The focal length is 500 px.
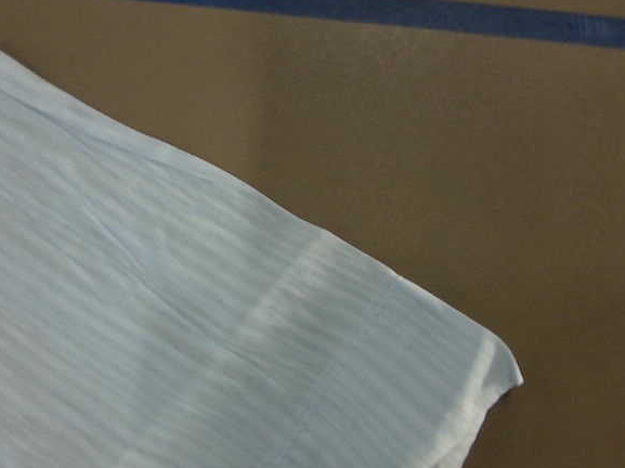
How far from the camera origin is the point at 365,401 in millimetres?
153

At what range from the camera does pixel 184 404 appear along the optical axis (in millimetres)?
158

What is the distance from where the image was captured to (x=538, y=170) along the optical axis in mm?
158

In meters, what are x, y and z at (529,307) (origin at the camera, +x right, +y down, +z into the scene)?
(0.067, 0.023, 0.155)

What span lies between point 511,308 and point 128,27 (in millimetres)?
156

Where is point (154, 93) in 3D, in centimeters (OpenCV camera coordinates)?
(-5.3, -4.7, 16.8)

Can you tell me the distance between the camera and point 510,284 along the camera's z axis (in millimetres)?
156

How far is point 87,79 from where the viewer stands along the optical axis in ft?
0.558

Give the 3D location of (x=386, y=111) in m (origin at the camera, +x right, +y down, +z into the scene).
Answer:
(0.024, -0.040, 0.162)

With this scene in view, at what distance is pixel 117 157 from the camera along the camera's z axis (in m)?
0.166

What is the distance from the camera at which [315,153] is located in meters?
0.163

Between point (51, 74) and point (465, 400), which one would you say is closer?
point (465, 400)

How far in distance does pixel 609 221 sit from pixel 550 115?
38mm

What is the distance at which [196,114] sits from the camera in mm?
167

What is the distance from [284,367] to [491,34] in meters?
0.126

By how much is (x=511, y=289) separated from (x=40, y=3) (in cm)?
18.5

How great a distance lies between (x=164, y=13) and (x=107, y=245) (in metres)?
0.080

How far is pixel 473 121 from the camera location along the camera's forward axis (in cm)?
16.0

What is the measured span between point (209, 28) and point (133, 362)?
0.113 meters
